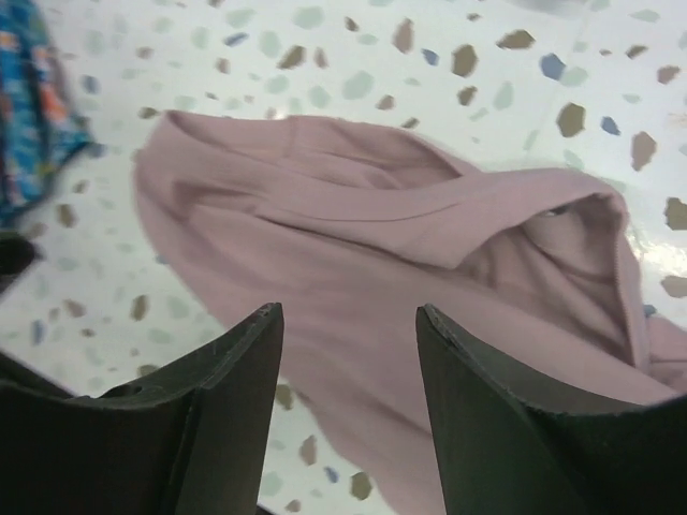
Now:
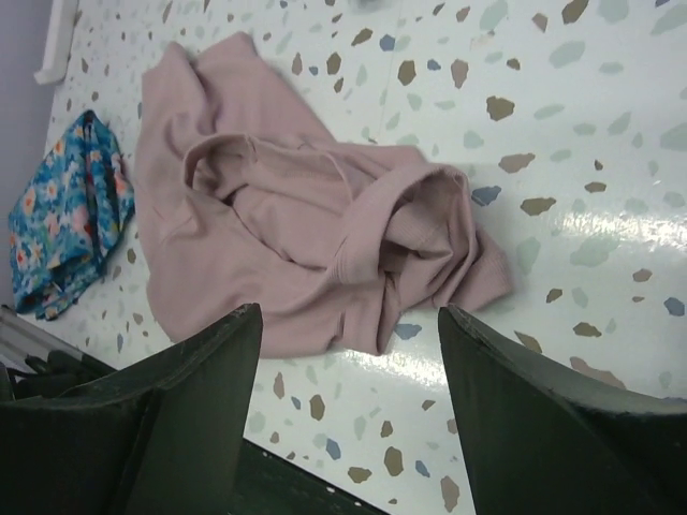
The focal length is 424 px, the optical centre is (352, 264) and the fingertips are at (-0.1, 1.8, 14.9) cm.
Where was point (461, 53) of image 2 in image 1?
[650, 125]
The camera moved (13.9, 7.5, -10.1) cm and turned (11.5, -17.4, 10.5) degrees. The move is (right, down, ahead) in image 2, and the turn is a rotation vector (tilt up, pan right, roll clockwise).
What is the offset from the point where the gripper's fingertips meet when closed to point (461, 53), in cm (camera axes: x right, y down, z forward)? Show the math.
Match in image 1: (650, 125)
Lens distortion: small
With the camera's turn undone = (650, 125) rotated by (-11.5, 17.4, -10.5) degrees = (834, 110)
Parallax in x = 834 - 461 = 373 px
Pixels from centre = 834 - 352 = 482 px
Depth = (focal length * move right - pixels from centre * move ahead) / parallax = (424 * 13.9 - 482 * (-10.1)) / 373 = (5893.6 - (-4868.2)) / 373 = 10761.8 / 373 = 28.9 cm
Right of the camera: about 7.5 cm
Down from the camera: about -14.5 cm
Offset = (right, down, depth) - fingertips = (7.5, -14.5, 28.9) - (-0.1, 1.8, 14.9) = (7.6, -16.3, 14.0) cm
If I closed now, would that point be between the fingertips? no
